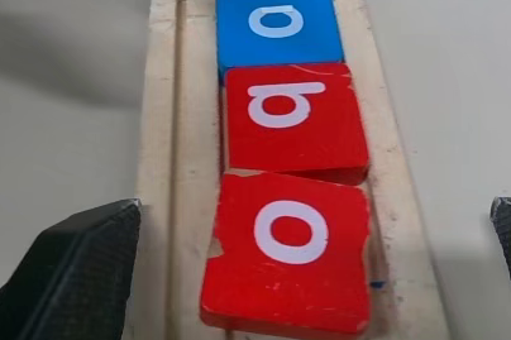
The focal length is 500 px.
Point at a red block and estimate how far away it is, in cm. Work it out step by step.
Pixel: (285, 271)
Edges: (281, 335), (303, 178)
Apparent span = sqrt((303 - 281)^2 + (335 - 178)^2) = 159 px
Real span: about 3.1 cm
Distance from the camera = focal length * real span / apparent span = 500 * 3.1 / 159 = 9.7 cm
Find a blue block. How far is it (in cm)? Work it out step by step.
Pixel: (271, 24)
Edges: (218, 31), (333, 16)
Apparent span = sqrt((333 - 218)^2 + (31 - 16)^2) = 116 px
Real span: about 3.1 cm
Distance from the camera = focal length * real span / apparent span = 500 * 3.1 / 116 = 13.4 cm
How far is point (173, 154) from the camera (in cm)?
11.6
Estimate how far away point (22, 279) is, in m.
0.07
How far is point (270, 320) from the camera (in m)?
0.09
